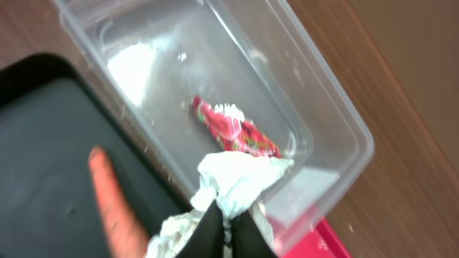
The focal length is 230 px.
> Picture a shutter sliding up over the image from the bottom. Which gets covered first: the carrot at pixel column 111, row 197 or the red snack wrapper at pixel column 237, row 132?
the carrot
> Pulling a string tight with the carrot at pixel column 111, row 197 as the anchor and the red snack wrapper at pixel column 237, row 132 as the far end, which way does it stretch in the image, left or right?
right
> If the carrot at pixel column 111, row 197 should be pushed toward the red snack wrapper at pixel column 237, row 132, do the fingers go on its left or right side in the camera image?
left
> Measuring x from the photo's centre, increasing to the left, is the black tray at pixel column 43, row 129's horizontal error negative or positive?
positive
